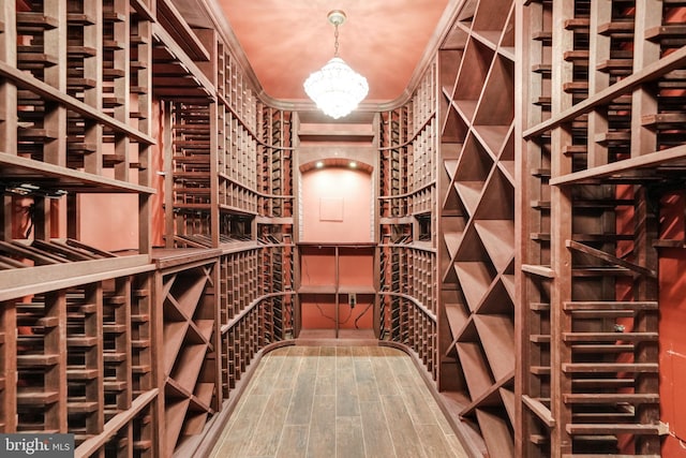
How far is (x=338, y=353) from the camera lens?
3.71 meters

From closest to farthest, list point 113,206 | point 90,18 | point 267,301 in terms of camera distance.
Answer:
point 90,18 < point 113,206 < point 267,301

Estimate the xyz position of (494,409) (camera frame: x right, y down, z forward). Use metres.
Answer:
(0.91, 1.08, 2.10)

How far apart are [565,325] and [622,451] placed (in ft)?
2.34

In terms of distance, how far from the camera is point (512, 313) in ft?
7.18

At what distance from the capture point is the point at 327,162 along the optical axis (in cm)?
428

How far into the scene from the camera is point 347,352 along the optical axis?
147 inches

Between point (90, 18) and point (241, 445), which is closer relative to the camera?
point (90, 18)

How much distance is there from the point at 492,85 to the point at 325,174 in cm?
266

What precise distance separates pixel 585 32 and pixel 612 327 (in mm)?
1092

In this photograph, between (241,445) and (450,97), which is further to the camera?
(450,97)

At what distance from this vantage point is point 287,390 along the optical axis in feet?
9.21

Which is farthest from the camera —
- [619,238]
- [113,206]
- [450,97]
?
[450,97]

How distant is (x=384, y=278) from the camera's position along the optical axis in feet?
13.3

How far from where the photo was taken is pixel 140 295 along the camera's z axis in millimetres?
1426

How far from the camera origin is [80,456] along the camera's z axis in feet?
3.33

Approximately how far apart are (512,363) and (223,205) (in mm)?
2021

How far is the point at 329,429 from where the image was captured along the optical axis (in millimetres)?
2246

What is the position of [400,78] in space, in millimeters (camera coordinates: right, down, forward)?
(596, -1561, 3625)

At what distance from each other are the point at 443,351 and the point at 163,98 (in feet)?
8.88

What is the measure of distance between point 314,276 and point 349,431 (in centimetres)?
232

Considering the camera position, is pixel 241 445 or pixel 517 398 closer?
pixel 517 398

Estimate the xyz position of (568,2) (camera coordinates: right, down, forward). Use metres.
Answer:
(0.77, -0.77, 1.19)
